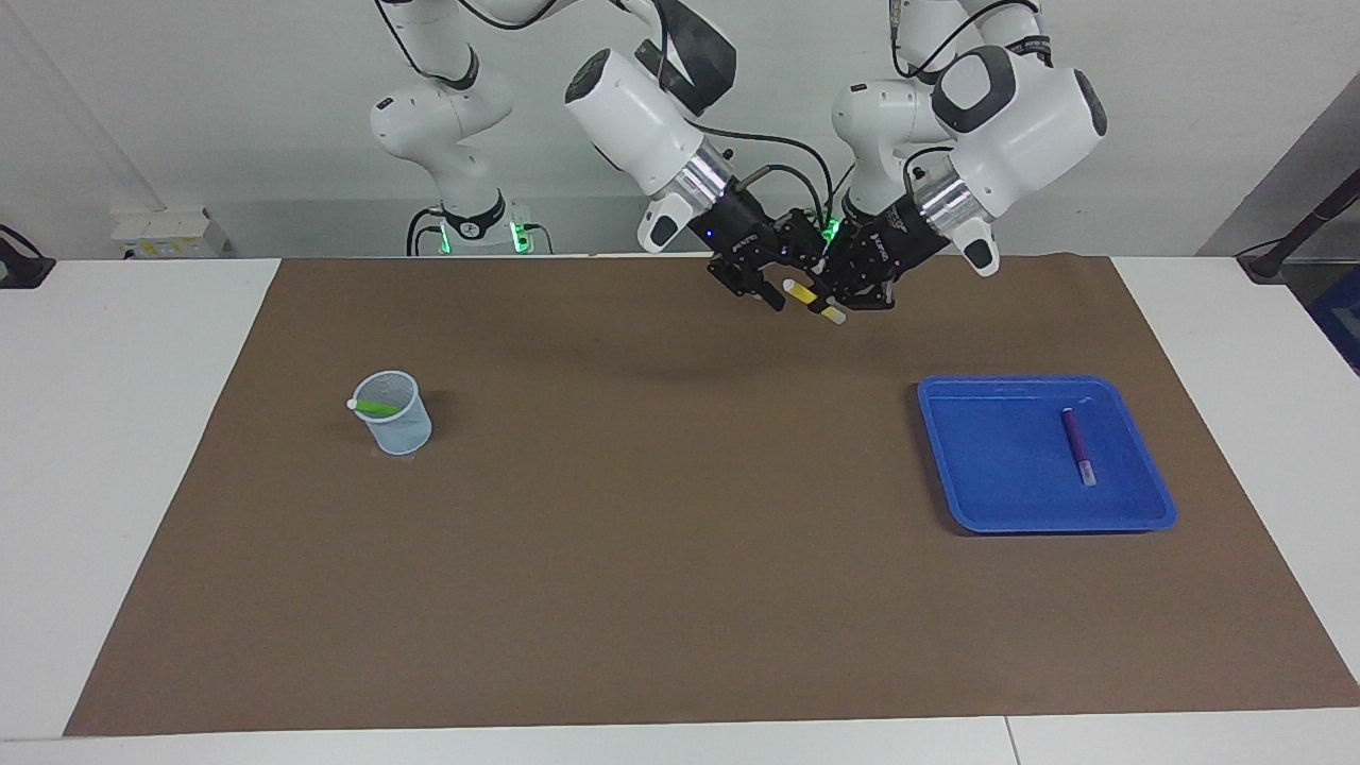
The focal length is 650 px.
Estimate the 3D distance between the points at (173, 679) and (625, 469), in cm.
61.6
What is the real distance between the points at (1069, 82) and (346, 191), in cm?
182.0
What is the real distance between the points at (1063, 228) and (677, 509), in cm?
180.0
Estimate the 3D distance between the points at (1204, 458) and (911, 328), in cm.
48.0
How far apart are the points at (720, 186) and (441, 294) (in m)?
0.684
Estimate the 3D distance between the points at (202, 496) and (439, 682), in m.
0.465
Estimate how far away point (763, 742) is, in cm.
77.1
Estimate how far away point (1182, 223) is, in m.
2.093
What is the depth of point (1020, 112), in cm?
62.5
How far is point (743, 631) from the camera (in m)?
0.848
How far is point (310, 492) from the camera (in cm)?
95.0
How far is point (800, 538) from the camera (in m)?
0.922
